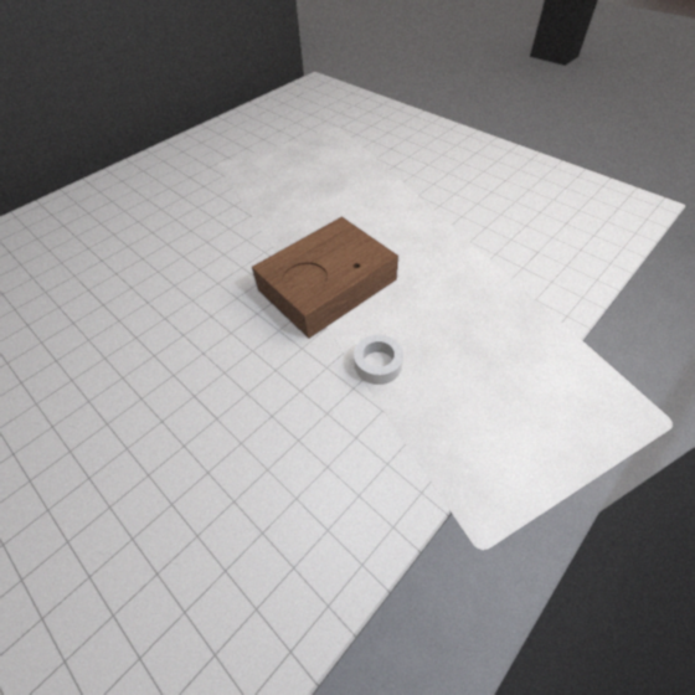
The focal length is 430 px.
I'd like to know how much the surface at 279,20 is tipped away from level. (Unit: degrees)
90
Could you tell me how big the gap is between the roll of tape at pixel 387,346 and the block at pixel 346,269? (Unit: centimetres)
5
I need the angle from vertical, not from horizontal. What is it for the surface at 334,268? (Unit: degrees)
89
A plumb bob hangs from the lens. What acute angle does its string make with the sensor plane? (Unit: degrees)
53
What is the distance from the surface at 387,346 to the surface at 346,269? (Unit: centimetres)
10
